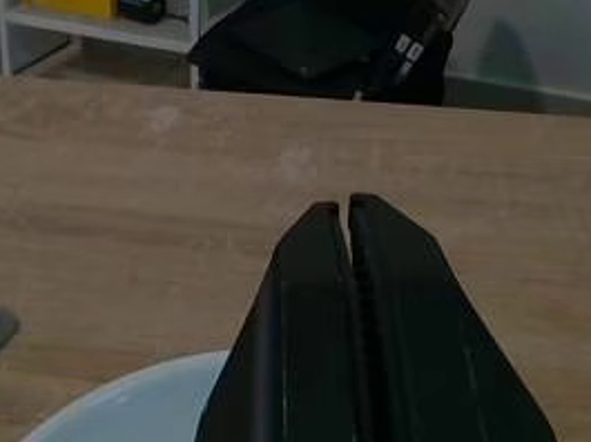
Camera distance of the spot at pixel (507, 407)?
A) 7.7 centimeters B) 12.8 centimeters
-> A
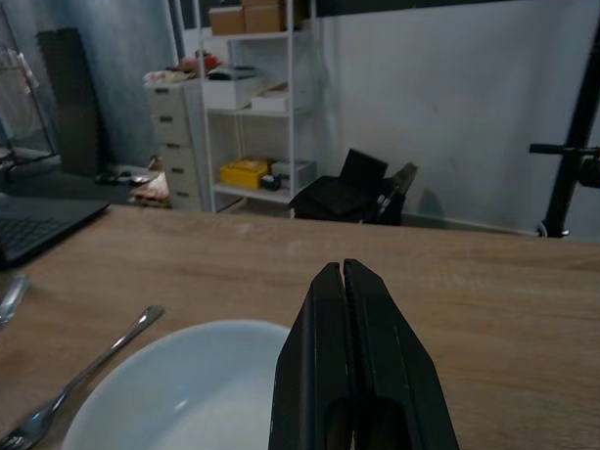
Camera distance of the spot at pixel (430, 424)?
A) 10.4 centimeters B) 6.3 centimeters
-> B
